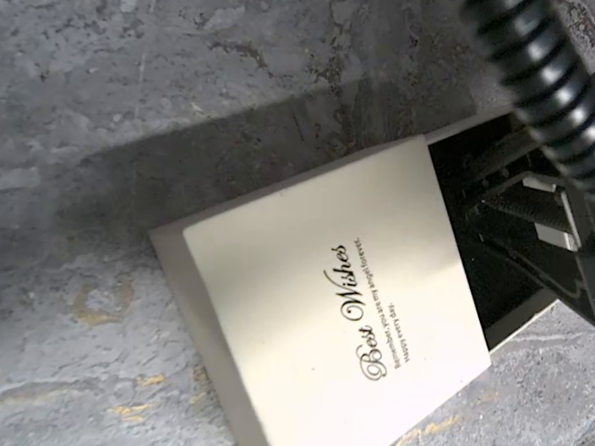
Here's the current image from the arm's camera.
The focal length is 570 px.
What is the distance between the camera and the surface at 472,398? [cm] About 22.6 centimeters
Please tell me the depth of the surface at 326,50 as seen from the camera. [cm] About 20.4 centimeters
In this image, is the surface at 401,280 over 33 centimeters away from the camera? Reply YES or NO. NO
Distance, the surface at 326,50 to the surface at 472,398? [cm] About 14.1 centimeters
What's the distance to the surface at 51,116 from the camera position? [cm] About 17.1 centimeters
